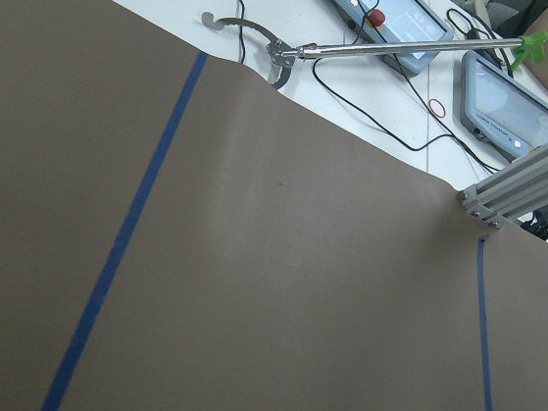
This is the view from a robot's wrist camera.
deeper of point (267, 319) and point (264, 161) ... Point (264, 161)
farther from camera (point (239, 241) vs point (142, 405)) ... Point (239, 241)
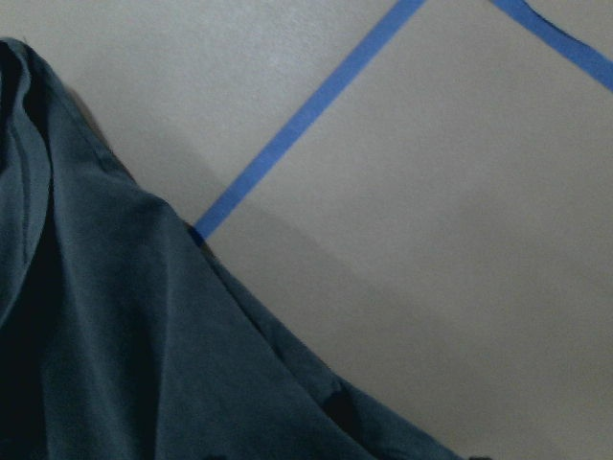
deeper of point (194, 299) and point (30, 168) ... Point (30, 168)
